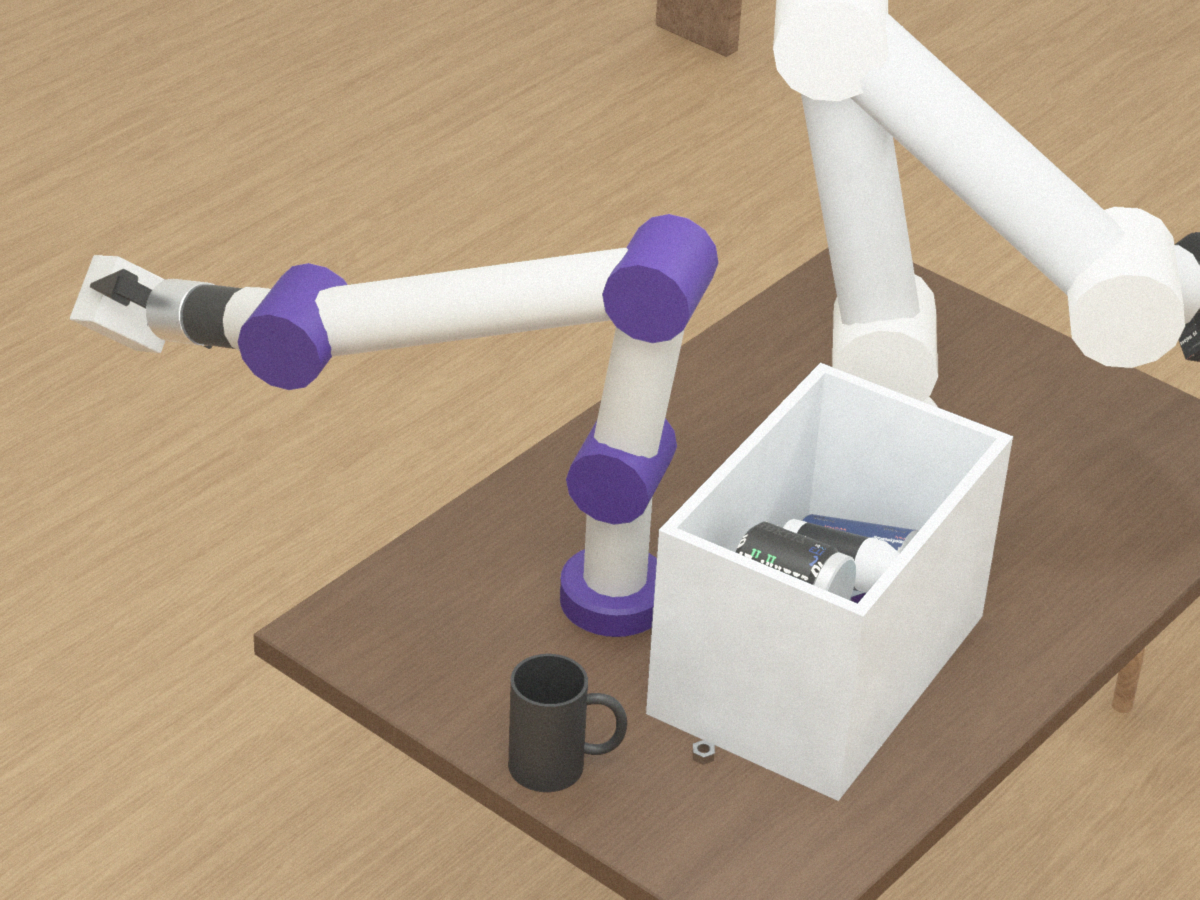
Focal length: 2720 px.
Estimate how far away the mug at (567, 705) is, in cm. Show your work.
True span ≈ 11.6 cm
Endpoints: (566, 787), (569, 658)
Span in the image = √((569 − 566)² + (787 − 658)²) = 129 px
Distance = focal length × true span / span in the image = 2720 × 11.6 / 129 = 244.6 cm
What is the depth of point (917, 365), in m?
2.718
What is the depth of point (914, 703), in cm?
253.3
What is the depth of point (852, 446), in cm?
259.5
